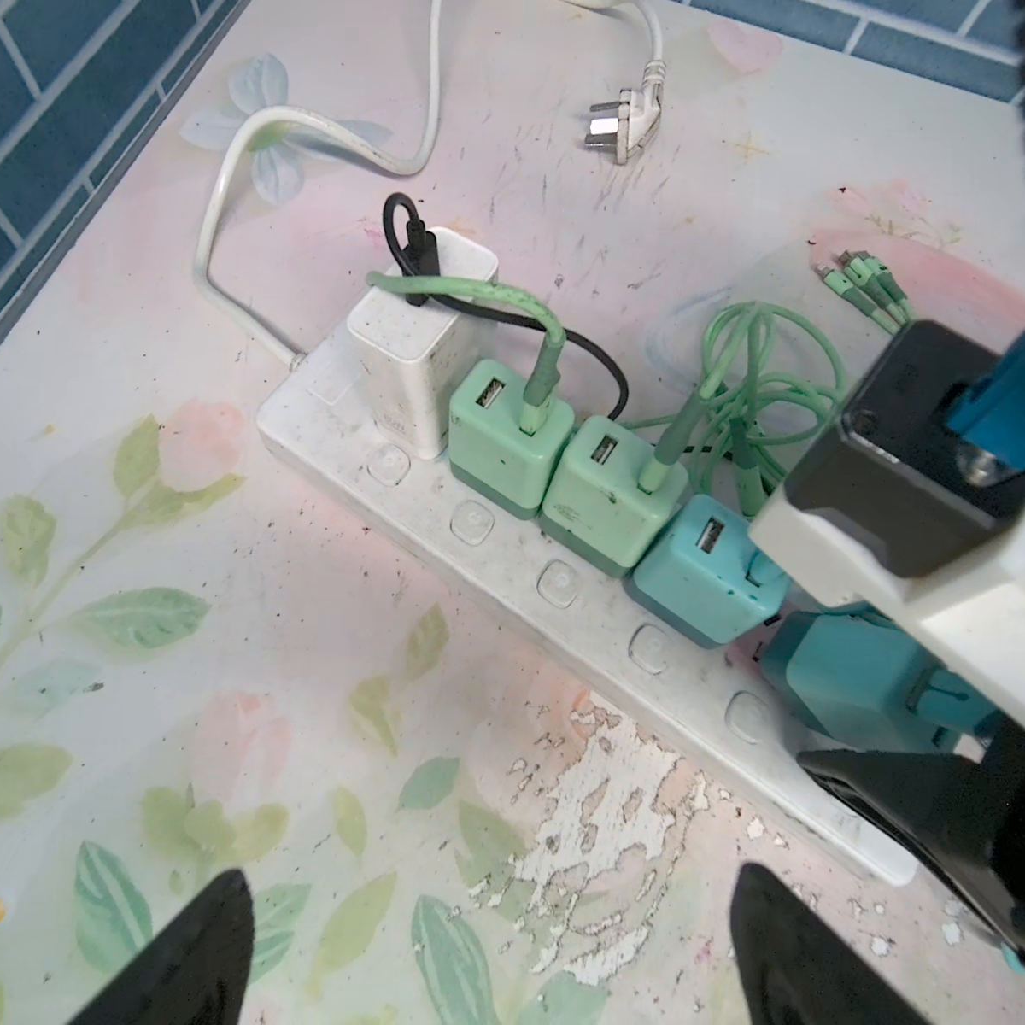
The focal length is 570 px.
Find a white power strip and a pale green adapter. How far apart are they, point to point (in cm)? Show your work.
White power strip: at (694, 695), depth: about 22.0 cm
Pale green adapter: at (603, 518), depth: about 20.3 cm
Gap in the image plane: about 7.3 cm
Depth gap = 22.0 - 20.3 = 1.7 cm
Distance = sqrt(gap in the image plane^2 + depth gap^2) = sqrt(7.3^2 + 1.7^2) = 7.5 cm
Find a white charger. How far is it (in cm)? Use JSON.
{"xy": [420, 347], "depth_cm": 19.8}
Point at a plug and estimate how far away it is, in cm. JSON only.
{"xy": [711, 585], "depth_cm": 18.8}
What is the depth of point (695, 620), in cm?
20.7
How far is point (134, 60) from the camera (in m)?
0.382
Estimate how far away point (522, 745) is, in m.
0.240
